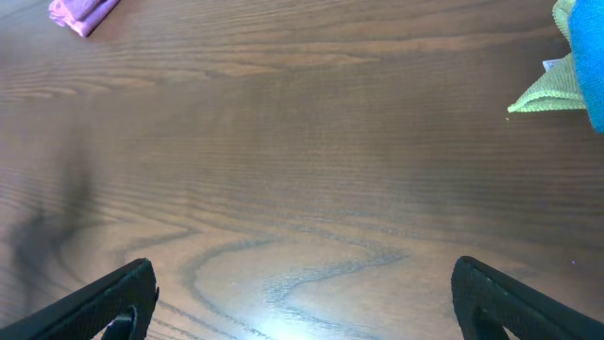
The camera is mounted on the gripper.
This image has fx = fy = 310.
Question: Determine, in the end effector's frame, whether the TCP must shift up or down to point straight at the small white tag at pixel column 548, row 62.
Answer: up

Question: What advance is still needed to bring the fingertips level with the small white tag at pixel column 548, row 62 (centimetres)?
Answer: 17.9cm

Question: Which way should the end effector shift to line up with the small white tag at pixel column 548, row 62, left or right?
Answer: right

